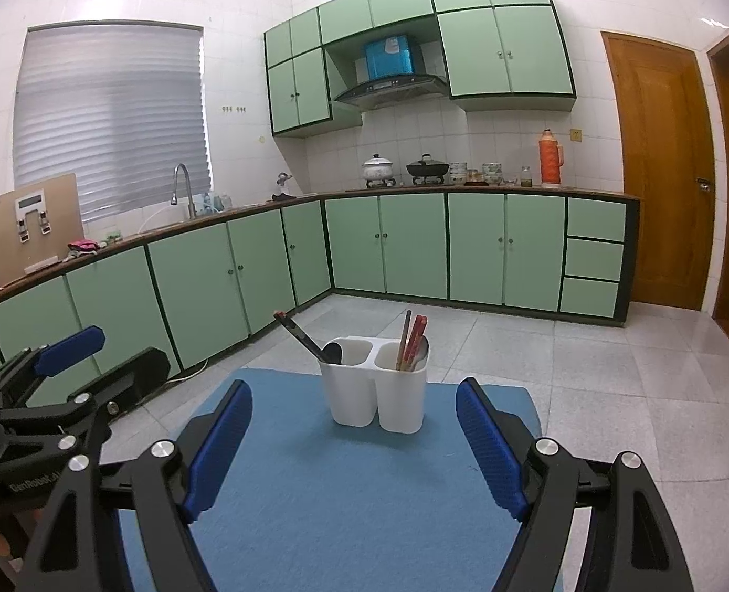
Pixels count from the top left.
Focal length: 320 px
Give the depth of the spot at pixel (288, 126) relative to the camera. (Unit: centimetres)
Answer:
Roughly 231.8 centimetres.
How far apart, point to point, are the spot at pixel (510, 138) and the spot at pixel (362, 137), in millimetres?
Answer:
I'd say 1233 millimetres.
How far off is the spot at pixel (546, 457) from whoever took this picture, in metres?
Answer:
0.073 metres or so.
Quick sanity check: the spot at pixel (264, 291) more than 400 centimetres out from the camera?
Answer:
No
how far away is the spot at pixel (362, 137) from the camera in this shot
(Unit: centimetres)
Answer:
About 251.8 centimetres.
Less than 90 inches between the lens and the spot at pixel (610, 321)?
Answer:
Yes
